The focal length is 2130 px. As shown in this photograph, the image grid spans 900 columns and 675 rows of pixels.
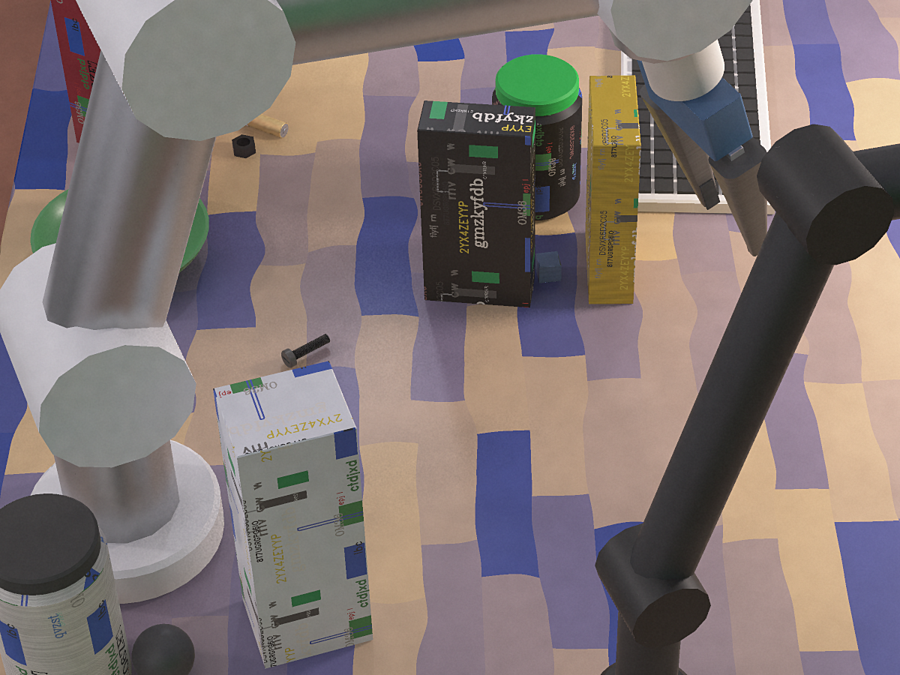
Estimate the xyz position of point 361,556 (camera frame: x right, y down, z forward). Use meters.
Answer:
(-0.059, 0.146, 1.423)

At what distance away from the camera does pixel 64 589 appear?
1.352 meters

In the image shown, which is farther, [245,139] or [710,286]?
[245,139]

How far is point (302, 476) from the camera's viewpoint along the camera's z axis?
4.441 ft

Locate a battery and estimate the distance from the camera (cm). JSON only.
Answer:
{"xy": [269, 125], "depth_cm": 189.3}

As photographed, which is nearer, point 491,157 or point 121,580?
point 121,580

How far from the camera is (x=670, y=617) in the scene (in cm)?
130.7

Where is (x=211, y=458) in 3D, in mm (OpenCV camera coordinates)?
(-180, 92, 1616)

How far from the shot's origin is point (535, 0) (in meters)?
1.332

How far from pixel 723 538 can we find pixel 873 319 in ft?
0.882

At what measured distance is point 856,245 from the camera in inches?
45.07

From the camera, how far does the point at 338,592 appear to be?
144.0 centimetres

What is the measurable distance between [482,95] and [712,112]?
20.01 inches

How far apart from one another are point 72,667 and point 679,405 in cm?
51.9

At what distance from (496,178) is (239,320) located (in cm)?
24.8

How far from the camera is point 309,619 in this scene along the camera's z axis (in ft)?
4.757

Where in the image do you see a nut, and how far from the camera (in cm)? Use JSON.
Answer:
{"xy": [244, 146], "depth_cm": 187.5}

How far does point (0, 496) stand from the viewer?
1.593 meters

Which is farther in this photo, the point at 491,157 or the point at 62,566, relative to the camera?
the point at 491,157
